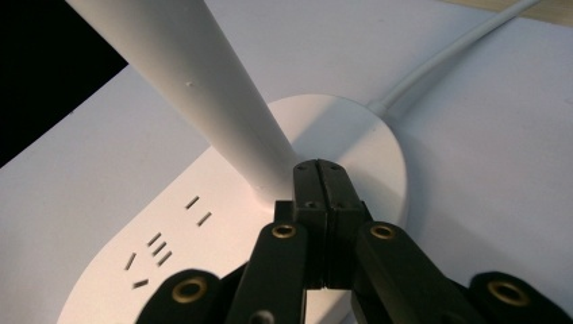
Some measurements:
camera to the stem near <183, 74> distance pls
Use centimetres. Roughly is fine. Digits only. 7
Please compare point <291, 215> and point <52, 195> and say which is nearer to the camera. point <291, 215>
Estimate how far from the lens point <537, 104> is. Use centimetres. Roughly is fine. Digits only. 14
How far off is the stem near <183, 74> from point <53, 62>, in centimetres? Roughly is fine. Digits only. 35
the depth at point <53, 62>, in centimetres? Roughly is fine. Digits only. 32
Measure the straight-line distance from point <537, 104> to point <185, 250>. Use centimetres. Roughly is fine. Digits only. 18
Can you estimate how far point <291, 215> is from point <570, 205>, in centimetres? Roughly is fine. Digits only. 11
